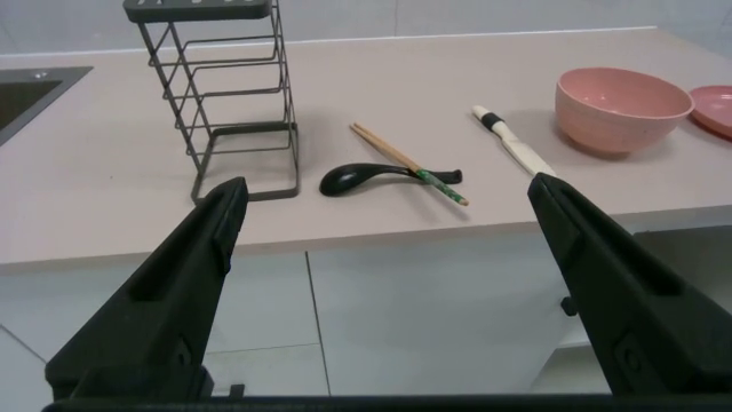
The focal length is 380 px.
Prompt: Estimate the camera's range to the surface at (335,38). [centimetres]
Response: Estimated at 81.1 cm.

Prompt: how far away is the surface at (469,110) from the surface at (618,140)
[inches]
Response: Straight line: 8.0 in.

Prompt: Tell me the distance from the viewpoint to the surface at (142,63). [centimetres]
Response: 72.1 cm.

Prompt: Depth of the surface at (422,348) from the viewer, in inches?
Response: I'd say 22.3 in.

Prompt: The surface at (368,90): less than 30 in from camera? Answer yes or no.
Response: yes

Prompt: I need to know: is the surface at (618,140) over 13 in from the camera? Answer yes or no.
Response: yes

